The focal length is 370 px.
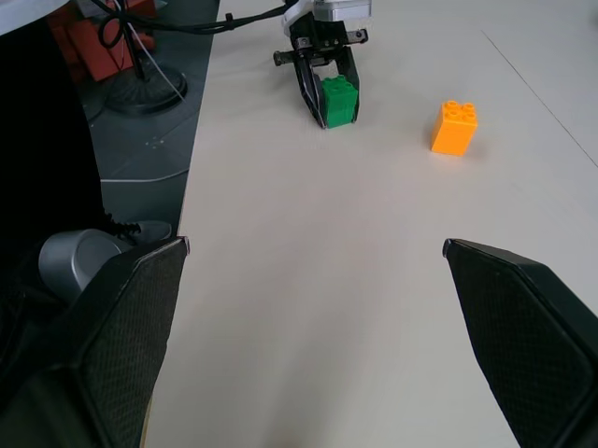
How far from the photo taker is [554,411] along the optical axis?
0.060 meters

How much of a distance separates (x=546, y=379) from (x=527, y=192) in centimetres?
30.9

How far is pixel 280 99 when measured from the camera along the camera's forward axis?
16.21 inches

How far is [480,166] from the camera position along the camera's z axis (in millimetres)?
340

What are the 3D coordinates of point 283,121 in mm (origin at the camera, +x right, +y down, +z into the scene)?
(-11, -107, 388)

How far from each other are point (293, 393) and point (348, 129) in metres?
0.259

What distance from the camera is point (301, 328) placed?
0.797 feet

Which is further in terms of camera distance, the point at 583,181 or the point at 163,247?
the point at 583,181

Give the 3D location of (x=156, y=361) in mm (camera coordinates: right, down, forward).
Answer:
(-29, 29, 76)

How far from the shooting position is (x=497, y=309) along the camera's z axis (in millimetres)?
76

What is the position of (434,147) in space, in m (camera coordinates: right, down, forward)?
(0.133, -0.072, 0.348)

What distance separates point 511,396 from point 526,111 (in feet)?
1.364

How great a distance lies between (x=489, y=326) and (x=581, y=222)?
0.961 ft

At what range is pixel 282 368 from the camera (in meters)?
0.227

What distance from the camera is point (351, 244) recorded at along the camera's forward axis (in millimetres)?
286

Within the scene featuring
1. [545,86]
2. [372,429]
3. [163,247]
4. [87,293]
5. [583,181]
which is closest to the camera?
[87,293]

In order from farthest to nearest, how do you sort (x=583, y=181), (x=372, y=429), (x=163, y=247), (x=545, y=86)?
(x=545, y=86) → (x=583, y=181) → (x=372, y=429) → (x=163, y=247)

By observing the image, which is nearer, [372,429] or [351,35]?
[372,429]

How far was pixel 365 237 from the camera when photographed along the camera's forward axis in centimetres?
29.0

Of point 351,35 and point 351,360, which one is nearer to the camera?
point 351,360

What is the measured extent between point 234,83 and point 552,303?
0.430 metres

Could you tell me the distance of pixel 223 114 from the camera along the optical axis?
1.312 feet

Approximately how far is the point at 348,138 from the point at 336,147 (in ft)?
0.061
